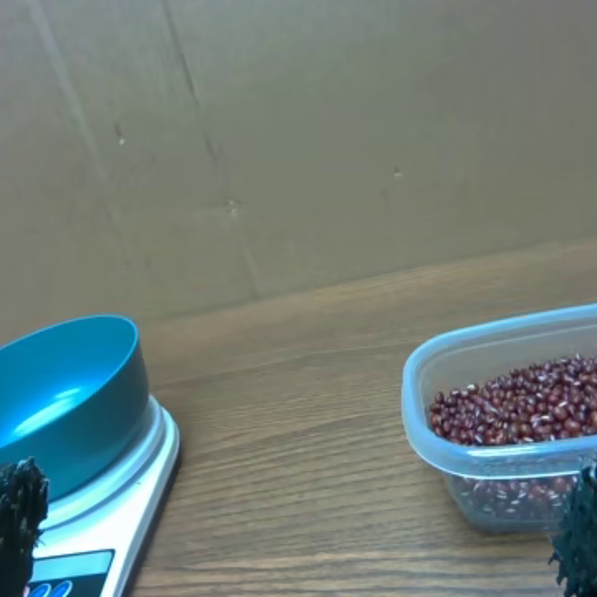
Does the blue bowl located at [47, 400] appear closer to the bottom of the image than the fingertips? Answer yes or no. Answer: No
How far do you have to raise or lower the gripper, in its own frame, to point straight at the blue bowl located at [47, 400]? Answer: Down 193 mm
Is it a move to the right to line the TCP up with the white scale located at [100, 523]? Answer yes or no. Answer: No
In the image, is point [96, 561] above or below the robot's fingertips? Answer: Below
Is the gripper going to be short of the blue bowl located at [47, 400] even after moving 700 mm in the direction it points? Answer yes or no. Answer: No
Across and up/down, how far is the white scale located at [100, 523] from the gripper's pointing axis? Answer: Left 137 mm, then down 207 mm
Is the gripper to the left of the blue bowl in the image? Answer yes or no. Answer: No
